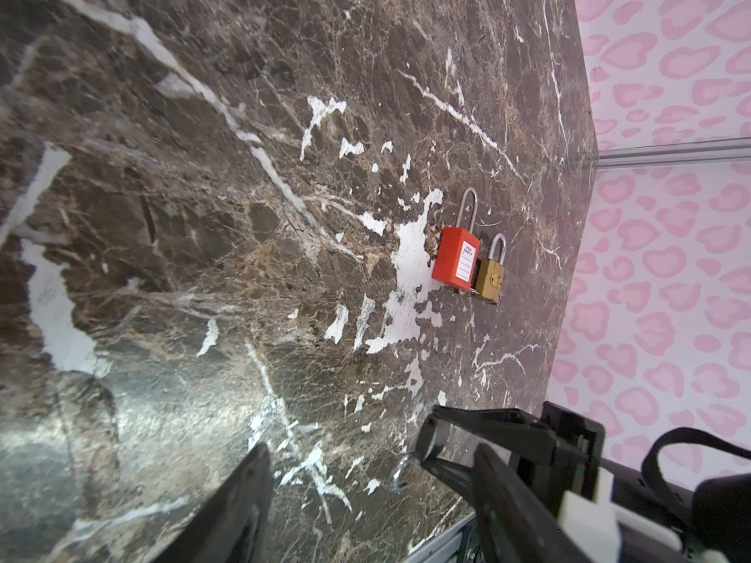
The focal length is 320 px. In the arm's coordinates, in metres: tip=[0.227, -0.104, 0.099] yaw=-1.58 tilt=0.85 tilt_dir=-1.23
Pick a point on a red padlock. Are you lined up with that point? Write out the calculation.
Red padlock: pixel (455, 264)
Going straight down, the gripper lands at: (227, 364)
Error right in the picture ≈ 0.186 m
Error up in the picture ≈ 0.027 m
Picture right, in the arm's axes = (cos(yaw), sin(yaw)) = (cos(-1.58), sin(-1.58)) = (-0.009, -1.000)
Picture up, in the arm's axes = (-sin(yaw), cos(yaw)) = (1.000, -0.009)
Move = error right × picture right + error up × picture up = 0.186 × (-0.009, -1.000) + 0.027 × (1.000, -0.009) = (0.025, -0.186) m
Goal = tip + move = (0.227, -0.104) + (0.025, -0.186) = (0.252, -0.290) m
Distance to move = √(0.025² + (-0.186)²) = 0.188 m
Lined up (within 0.02 m)? 0.188 ≥ 0.02, so no
